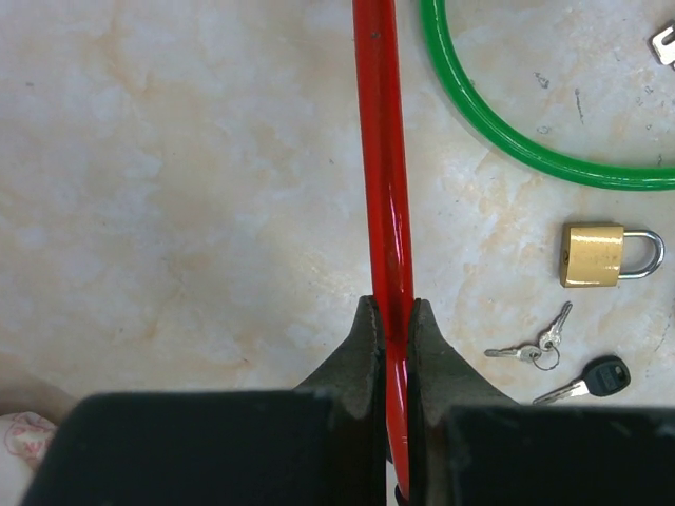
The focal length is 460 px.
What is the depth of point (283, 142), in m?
0.246
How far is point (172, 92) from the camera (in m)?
0.237
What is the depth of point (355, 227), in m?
0.261
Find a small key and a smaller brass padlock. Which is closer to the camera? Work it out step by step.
Small key: at (674, 42), depth ≈ 22.8 cm
Smaller brass padlock: at (590, 241), depth ≈ 25.2 cm
Compare the depths: 22.8 < 25.2
Answer: small key
